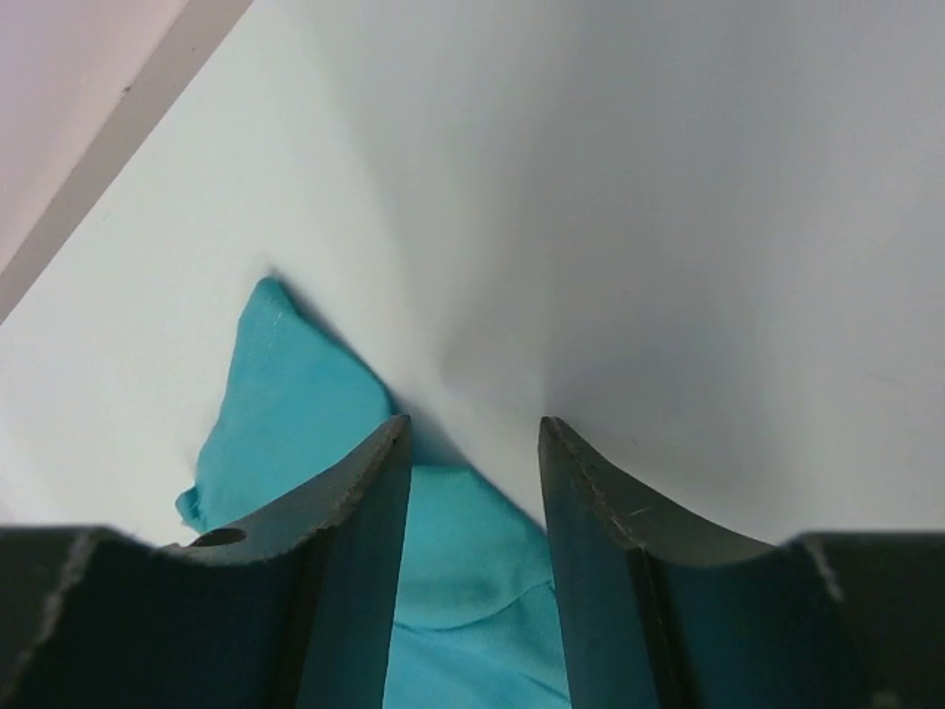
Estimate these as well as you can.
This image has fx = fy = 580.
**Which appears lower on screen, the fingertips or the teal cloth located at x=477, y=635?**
the teal cloth located at x=477, y=635

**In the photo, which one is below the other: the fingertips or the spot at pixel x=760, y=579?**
the spot at pixel x=760, y=579

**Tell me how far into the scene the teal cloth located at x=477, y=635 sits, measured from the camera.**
about 19.0 cm

